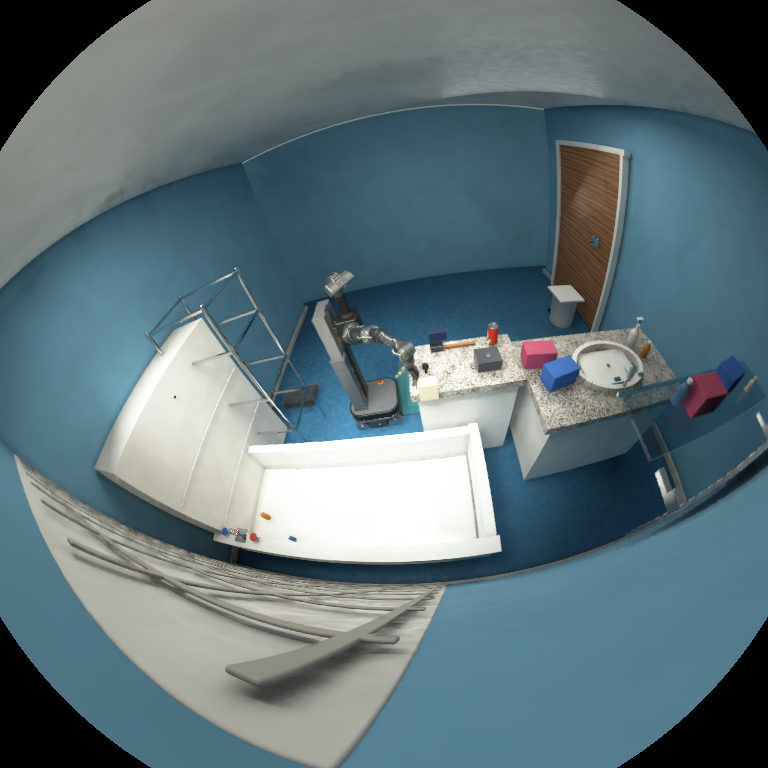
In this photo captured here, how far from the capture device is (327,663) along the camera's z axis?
8.4 cm

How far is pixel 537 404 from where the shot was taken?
1232mm

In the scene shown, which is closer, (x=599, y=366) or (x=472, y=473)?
(x=599, y=366)

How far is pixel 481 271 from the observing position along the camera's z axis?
152.14 inches

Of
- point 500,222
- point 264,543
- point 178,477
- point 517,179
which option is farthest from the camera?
point 500,222

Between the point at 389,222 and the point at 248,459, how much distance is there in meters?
3.454

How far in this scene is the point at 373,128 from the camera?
2338mm

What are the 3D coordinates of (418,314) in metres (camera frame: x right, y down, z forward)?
(0.447, -0.901, 3.414)

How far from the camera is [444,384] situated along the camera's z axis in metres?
1.450

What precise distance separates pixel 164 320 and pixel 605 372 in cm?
301.2

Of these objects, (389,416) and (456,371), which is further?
(389,416)

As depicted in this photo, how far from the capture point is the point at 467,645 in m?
0.111

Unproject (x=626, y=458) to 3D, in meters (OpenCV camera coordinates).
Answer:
(2.044, 0.628, 1.571)

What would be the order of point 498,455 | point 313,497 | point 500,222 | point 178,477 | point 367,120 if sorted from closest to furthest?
point 178,477
point 313,497
point 498,455
point 367,120
point 500,222

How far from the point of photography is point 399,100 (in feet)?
5.053

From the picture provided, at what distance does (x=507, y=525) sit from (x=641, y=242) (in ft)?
8.715

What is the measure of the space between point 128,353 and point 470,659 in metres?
2.103

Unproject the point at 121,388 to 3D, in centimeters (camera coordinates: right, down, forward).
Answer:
(-167.1, 2.9, 114.6)

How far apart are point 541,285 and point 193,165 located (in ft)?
14.457

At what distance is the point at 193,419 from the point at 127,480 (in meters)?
0.624

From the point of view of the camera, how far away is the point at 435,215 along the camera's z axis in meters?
3.278

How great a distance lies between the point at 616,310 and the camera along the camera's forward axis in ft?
6.701

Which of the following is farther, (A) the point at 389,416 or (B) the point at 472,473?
(A) the point at 389,416
